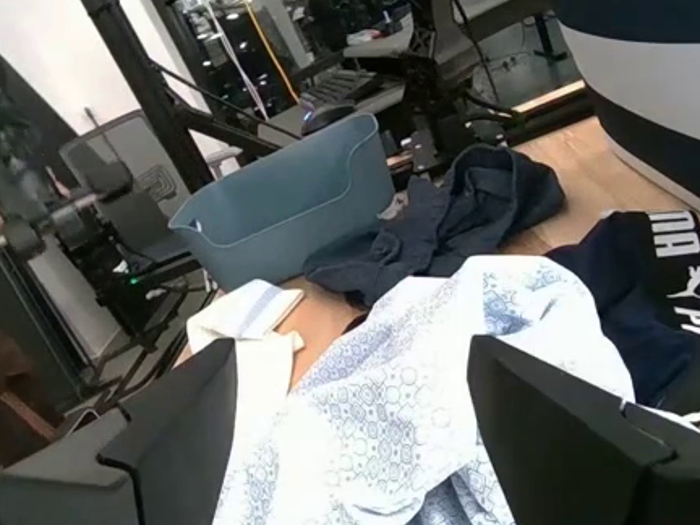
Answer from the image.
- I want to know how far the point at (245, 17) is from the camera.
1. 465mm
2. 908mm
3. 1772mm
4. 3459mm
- 4
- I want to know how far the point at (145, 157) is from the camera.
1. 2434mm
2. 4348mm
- 1
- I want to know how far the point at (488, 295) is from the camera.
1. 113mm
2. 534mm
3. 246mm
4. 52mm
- 3
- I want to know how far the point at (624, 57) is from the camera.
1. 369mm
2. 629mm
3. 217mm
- 1
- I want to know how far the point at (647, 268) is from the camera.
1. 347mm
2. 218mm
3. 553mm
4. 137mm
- 1
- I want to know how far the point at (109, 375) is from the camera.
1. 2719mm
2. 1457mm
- 1
